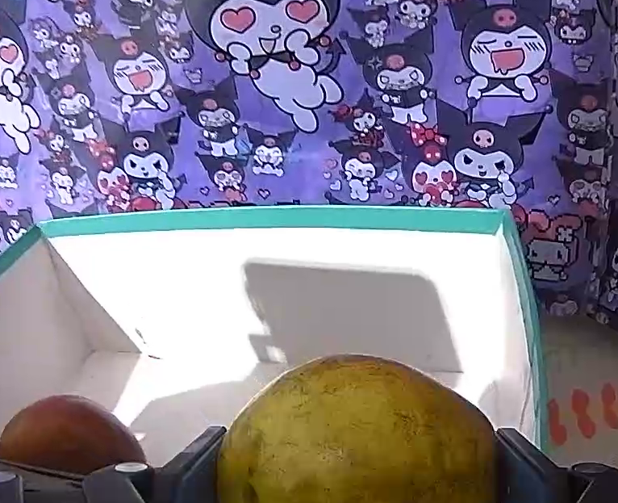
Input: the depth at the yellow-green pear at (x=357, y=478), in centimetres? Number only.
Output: 10.1
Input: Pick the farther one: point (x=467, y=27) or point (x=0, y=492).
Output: point (x=467, y=27)
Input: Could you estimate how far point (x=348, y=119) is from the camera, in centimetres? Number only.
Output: 32.6
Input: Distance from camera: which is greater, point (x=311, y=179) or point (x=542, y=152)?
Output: point (x=311, y=179)
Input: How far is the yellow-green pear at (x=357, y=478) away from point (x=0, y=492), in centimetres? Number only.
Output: 6.1
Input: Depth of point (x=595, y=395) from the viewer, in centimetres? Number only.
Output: 30.9
